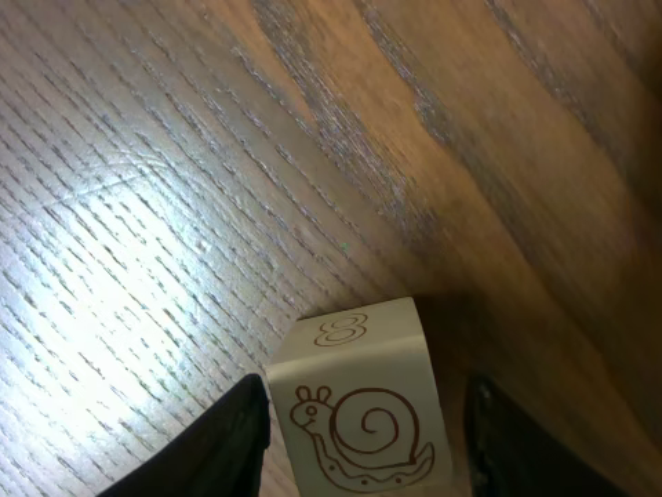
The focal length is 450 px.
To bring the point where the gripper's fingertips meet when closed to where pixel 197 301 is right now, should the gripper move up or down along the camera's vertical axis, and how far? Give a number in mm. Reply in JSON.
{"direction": "up", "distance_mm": 21}

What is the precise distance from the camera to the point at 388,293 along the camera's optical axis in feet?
0.358

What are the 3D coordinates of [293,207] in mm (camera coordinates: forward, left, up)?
(108, 9, 10)

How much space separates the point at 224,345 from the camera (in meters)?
0.115

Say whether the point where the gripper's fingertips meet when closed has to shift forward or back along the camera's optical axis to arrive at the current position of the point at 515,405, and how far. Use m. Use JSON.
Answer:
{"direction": "back", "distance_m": 0.021}

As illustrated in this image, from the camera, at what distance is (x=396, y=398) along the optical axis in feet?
0.269

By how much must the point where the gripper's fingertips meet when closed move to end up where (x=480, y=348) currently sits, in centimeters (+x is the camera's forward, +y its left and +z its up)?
(1.5, -3.2, 1.0)

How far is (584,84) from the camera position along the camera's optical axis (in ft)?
0.321

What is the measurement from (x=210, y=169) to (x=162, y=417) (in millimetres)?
66

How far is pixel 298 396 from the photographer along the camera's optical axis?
8.3 centimetres

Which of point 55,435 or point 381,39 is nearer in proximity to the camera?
point 381,39

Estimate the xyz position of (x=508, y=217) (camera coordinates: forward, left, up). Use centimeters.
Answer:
(10.4, -4.2, 0.7)

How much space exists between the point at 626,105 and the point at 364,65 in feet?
0.199

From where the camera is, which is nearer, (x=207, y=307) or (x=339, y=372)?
(x=339, y=372)

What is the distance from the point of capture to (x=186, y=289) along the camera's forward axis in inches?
4.46

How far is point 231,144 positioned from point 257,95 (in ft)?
0.042

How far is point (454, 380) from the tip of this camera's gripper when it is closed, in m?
0.031

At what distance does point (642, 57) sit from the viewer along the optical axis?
96 millimetres

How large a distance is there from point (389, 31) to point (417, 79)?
12 millimetres

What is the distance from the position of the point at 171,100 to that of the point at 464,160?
7.0 centimetres

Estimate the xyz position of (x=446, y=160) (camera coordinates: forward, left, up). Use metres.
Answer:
(0.103, -0.027, 0.020)

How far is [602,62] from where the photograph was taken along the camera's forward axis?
0.097 meters

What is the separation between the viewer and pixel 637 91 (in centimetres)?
9.7
